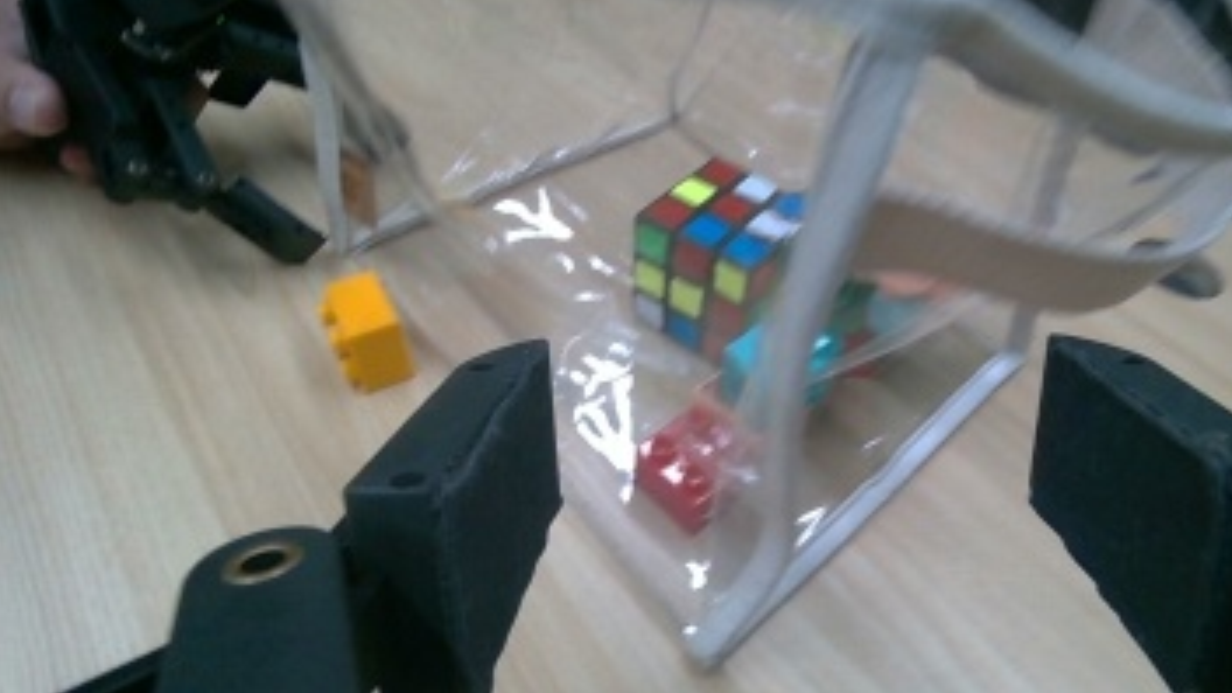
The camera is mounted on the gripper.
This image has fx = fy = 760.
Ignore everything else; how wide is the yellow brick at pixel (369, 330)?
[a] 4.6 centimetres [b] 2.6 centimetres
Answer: b
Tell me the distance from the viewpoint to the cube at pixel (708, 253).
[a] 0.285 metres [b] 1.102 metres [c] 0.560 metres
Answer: a
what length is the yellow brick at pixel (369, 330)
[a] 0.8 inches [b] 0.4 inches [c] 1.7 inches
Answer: c
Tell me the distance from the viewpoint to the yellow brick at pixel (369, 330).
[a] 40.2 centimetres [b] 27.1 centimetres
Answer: b
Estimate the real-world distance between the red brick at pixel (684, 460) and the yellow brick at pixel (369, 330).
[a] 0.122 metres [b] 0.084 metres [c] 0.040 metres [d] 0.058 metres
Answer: a
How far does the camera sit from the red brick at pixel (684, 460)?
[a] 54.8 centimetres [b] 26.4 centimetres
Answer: b
